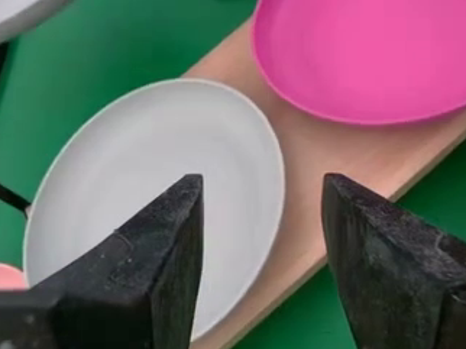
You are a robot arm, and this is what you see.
**What's the depth to the pale plate at column 184, row 128?
1) 0.36 m 2) 0.19 m 3) 0.66 m 4) 0.10 m**
1

**What's the horizontal offset of the pale plate at column 184, row 128 from the tool tip in this view?
1) 0.04 m right 2) 0.04 m left**
2

